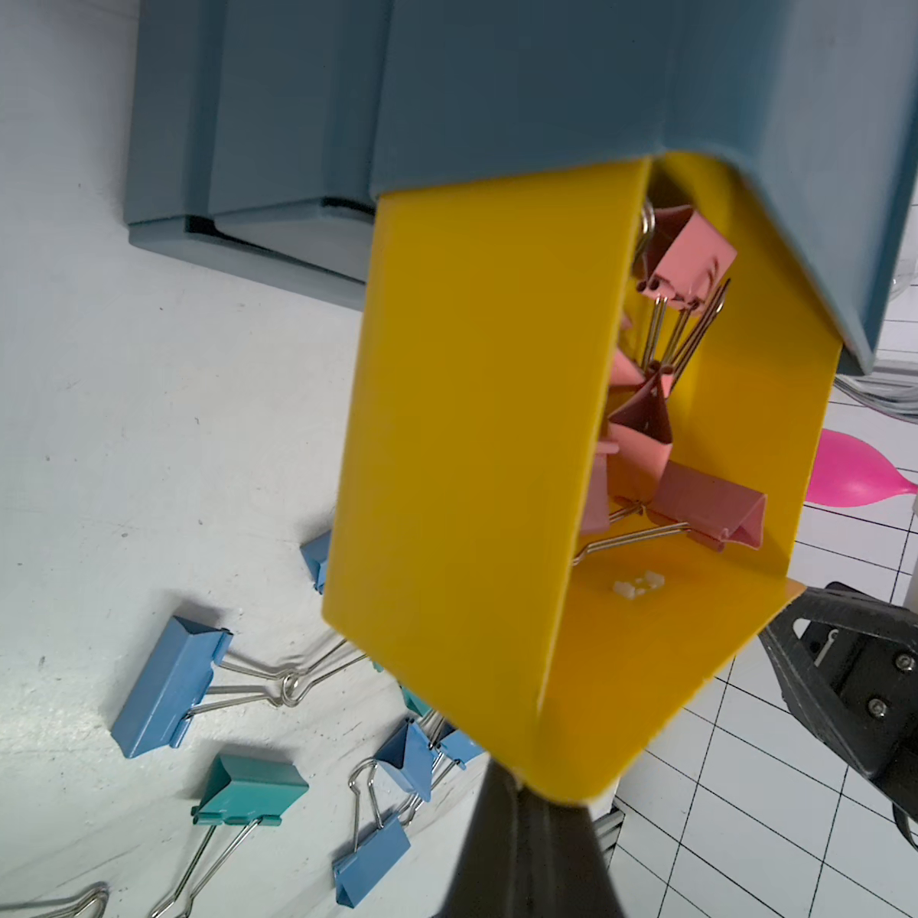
Prompt: Is the blue clip at pixel (190,648) small enough across to fit a 0.06 m opening? Reply YES or NO.
Response: YES.

Prompt: Estimate depth: the blue clip at pixel (190,648). No need to be exact.
Response: Approx. 0.23 m.

